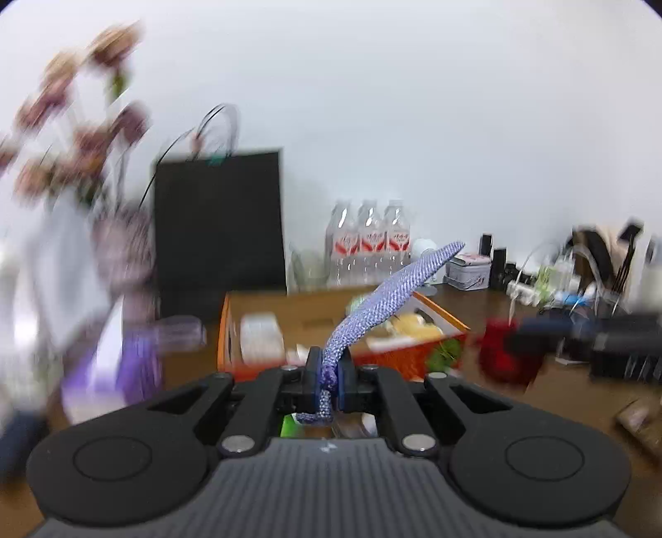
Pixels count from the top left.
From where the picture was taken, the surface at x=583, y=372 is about 36 centimetres away.
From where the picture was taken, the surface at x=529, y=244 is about 85 centimetres away.
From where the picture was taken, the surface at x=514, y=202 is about 79 centimetres away.
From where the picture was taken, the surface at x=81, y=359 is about 40 centimetres away.
